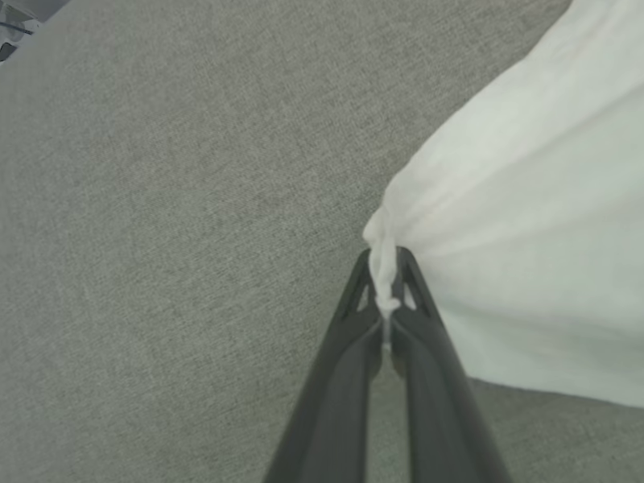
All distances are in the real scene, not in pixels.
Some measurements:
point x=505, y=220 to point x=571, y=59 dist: 5.4 centimeters
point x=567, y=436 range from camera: 10.8 centimeters
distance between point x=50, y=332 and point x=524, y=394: 19.7 centimeters
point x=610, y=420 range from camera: 10.4 centimeters
